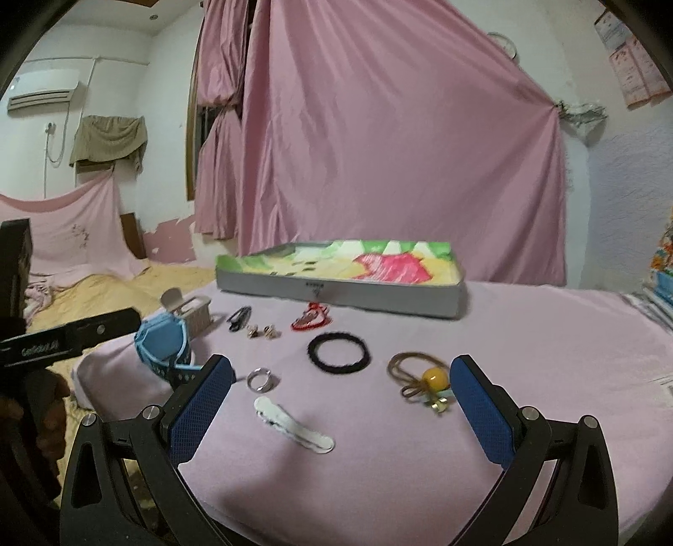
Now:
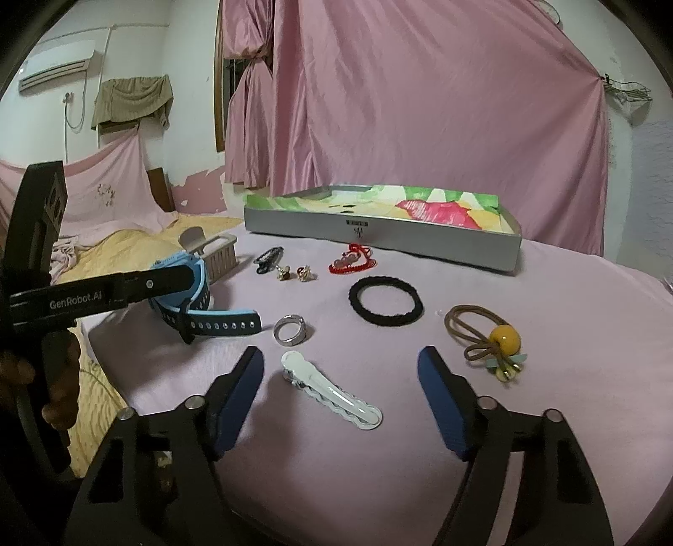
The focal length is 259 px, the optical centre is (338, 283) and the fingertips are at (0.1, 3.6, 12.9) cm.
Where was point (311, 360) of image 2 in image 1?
[277, 403]
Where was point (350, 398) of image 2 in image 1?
[308, 431]
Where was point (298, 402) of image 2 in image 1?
[268, 435]
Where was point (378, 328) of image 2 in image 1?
[332, 376]
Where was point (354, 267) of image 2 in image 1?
[313, 325]
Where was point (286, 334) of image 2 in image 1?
[257, 384]
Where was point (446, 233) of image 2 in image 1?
[392, 291]
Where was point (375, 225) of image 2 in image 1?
[330, 286]
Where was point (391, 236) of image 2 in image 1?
[345, 294]
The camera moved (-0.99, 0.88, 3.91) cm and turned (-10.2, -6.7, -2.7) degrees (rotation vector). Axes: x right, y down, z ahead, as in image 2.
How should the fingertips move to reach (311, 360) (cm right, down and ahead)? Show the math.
Same point in image 1: (277, 403)
Lens distortion: too large to triangulate
Depth ~ 13.8 cm
Right of the camera ~ -1.5 cm
Down from the camera ~ 4.3 cm
Offset = (right, down, depth) - fingertips = (-1.5, 4.3, 13.8) - (0.1, 3.6, 12.9) = (-1.6, 0.7, 0.9) cm
Between the fingers? maybe
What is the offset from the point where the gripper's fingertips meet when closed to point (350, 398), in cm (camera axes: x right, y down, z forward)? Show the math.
Same point in image 1: (308, 431)
Lens distortion: too large to triangulate
Depth ~ 11.2 cm
Right of the camera ~ 0.6 cm
Down from the camera ~ 5.4 cm
Offset = (right, down, depth) - fingertips = (0.6, 5.4, 11.2) - (0.1, 3.6, 12.9) = (0.5, 1.8, -1.7) cm
Between the fingers? maybe
